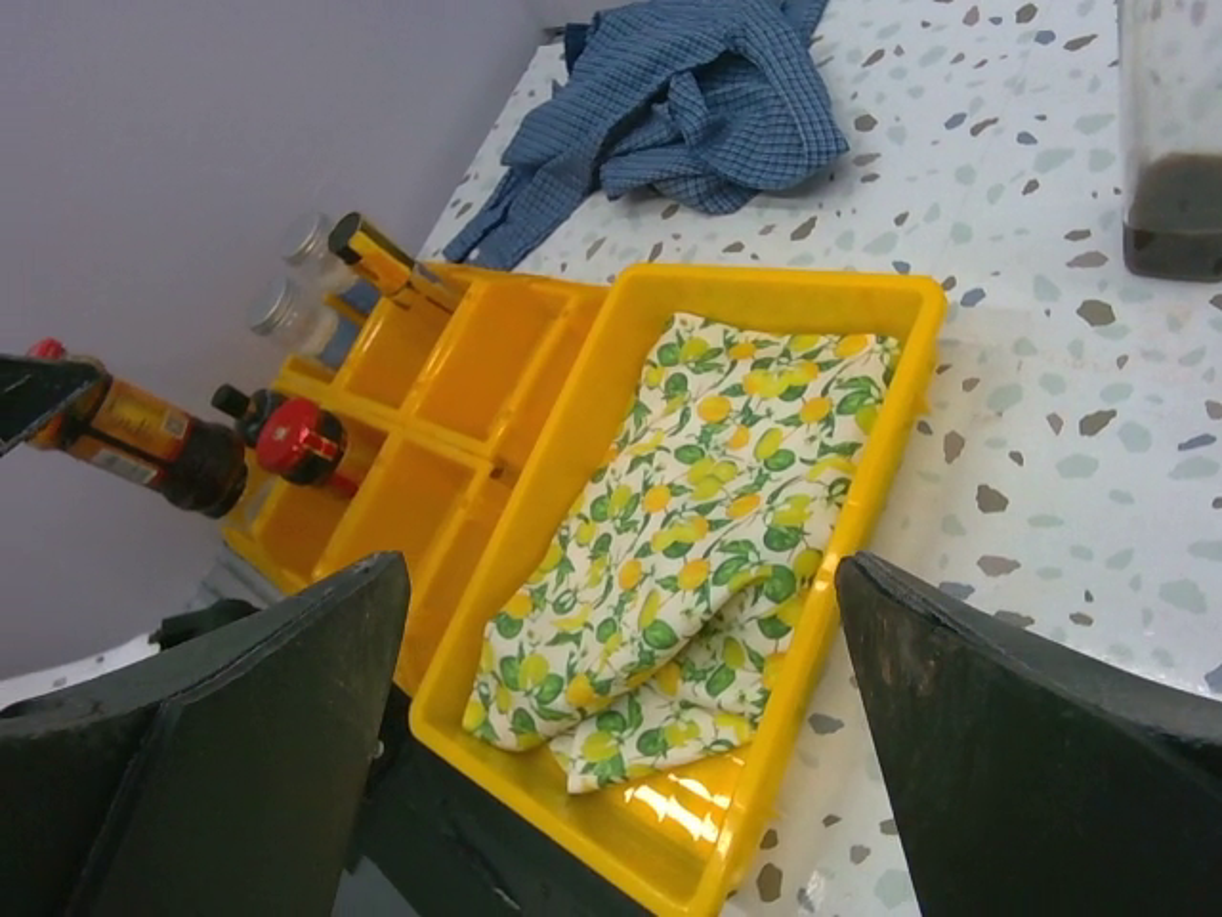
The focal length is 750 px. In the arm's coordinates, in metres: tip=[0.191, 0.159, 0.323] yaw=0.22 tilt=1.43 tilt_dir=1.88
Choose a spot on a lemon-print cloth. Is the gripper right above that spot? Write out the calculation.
Lemon-print cloth: pixel (673, 577)
Going straight down, the gripper lands at: (956, 764)
Error right in the picture ≈ -0.125 m
Error up in the picture ≈ 0.107 m
Picture right, in the arm's axes = (cos(yaw), sin(yaw)) = (cos(0.22), sin(0.22)) = (0.976, 0.218)
Picture up, in the arm's axes = (-sin(yaw), cos(yaw)) = (-0.218, 0.976)
Move = error right × picture right + error up × picture up = -0.125 × (0.976, 0.218) + 0.107 × (-0.218, 0.976) = (-0.145, 0.077) m
Target = tip + move = (0.191, 0.159) + (-0.145, 0.077) = (0.046, 0.236) m
Length of the move = √((-0.145)² + 0.077²) = 0.164 m
Lined up (within 0.02 m)? 0.164 ≥ 0.02, so no
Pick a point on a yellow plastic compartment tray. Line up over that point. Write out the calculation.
Yellow plastic compartment tray: pixel (673, 835)
Going straight down, the gripper lands at: (956, 764)
Error right in the picture ≈ -0.164 m
Error up in the picture ≈ -0.026 m
Picture right, in the arm's axes = (cos(yaw), sin(yaw)) = (cos(0.22), sin(0.22)) = (0.976, 0.218)
Picture up, in the arm's axes = (-sin(yaw), cos(yaw)) = (-0.218, 0.976)
Move = error right × picture right + error up × picture up = -0.164 × (0.976, 0.218) + (-0.026) × (-0.218, 0.976) = (-0.154, -0.061) m
Target = tip + move = (0.191, 0.159) + (-0.154, -0.061) = (0.037, 0.098) m
Length of the move = √((-0.154)² + (-0.061)²) = 0.166 m
Already lined up (within 0.02 m)? 0.166 ≥ 0.02, so no
